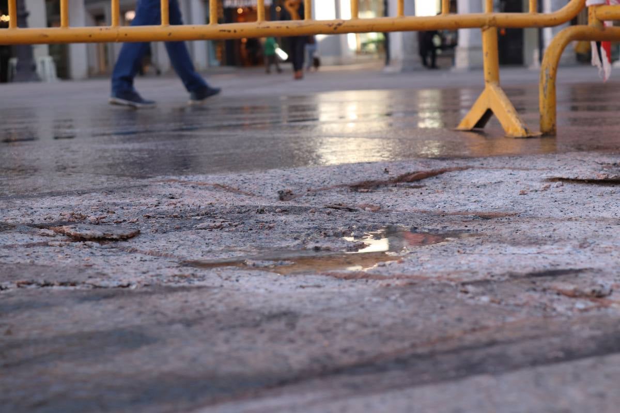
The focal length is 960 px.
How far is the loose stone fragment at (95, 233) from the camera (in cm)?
207.8
